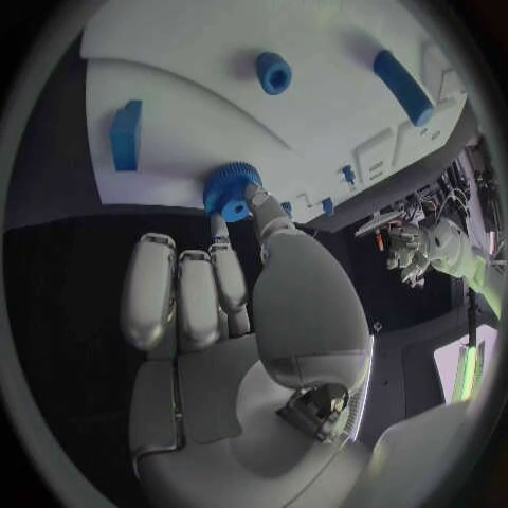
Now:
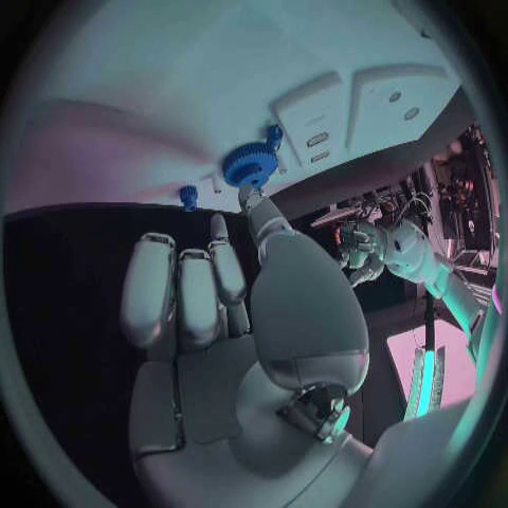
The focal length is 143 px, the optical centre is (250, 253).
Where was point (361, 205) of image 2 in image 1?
[404, 208]
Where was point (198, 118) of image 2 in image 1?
[315, 158]
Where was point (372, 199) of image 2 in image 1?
[414, 200]
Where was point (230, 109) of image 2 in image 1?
[332, 153]
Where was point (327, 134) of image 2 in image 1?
[382, 162]
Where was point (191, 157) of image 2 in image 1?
[298, 181]
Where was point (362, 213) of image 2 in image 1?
[406, 215]
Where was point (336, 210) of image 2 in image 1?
[379, 216]
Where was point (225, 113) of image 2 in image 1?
[329, 156]
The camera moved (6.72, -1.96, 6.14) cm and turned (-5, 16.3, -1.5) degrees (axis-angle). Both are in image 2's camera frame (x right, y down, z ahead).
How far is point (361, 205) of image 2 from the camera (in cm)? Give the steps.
Same point in image 1: (404, 208)
Lens distortion: too large to triangulate
Depth ≈ 111.0 cm
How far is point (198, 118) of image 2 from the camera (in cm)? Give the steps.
Same point in image 1: (315, 158)
Lens distortion: too large to triangulate
Depth ≈ 7.5 cm
